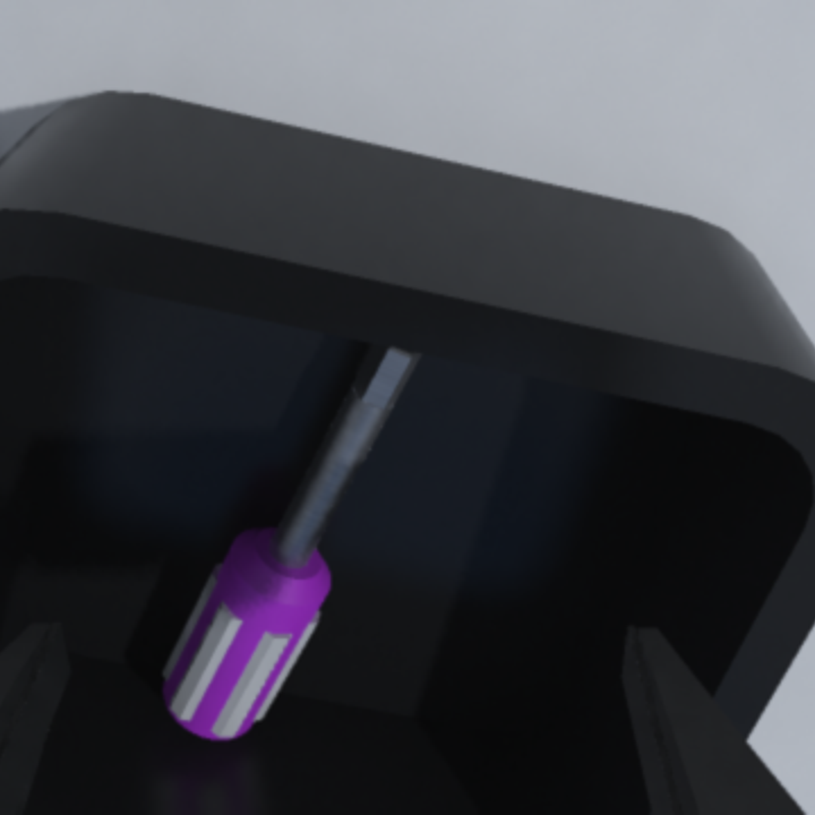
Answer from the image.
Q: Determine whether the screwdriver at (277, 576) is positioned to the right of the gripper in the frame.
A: Nope.
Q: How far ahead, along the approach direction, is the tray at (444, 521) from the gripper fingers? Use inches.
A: Counting only the direction the gripper points, the tray at (444, 521) is ahead of the jaw tips by 2.2 inches.
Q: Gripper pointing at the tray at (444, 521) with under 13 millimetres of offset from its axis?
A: Nope.
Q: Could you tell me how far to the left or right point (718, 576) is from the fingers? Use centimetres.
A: The side-to-side move that centers the gripper on point (718, 576) is 5.2 centimetres right.
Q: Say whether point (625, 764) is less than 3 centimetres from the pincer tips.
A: Nope.
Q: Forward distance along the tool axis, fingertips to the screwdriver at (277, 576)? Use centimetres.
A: Counting only the direction the gripper points, the screwdriver at (277, 576) is ahead of the jaw tips by 4.1 centimetres.
